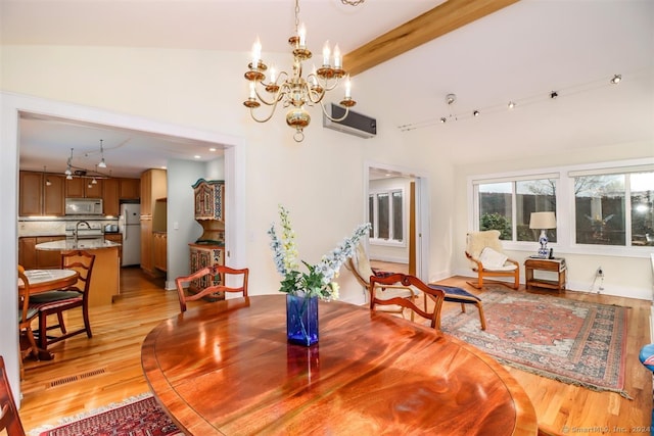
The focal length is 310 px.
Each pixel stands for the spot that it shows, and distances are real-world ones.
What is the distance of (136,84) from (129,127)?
362 mm

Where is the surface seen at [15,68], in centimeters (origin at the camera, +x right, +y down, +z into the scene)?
(-201, -96, 197)

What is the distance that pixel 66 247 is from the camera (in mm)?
4242

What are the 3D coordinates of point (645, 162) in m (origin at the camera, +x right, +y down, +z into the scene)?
(4.87, -0.85, 4.67)

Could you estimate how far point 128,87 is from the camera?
7.86 feet

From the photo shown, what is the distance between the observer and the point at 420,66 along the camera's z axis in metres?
3.74

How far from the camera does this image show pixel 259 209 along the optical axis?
10.4ft

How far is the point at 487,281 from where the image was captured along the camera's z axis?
5984 millimetres

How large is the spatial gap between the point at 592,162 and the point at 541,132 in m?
1.12

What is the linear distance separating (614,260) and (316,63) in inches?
218

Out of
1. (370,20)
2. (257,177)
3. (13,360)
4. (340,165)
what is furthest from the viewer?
(340,165)

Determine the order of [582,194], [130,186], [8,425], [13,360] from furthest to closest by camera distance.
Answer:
[130,186]
[582,194]
[13,360]
[8,425]

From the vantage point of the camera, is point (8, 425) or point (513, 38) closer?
point (8, 425)

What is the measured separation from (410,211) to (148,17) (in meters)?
5.77

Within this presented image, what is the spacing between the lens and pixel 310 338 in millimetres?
1238

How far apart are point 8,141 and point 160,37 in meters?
1.25

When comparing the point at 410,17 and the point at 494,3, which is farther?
the point at 410,17

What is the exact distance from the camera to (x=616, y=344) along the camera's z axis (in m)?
3.03

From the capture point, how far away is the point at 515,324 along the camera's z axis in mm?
3619

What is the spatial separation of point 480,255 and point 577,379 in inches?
137

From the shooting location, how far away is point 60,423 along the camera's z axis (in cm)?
187

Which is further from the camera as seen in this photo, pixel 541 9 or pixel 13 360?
pixel 541 9

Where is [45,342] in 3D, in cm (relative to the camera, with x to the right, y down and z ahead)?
(-252, 112, 273)
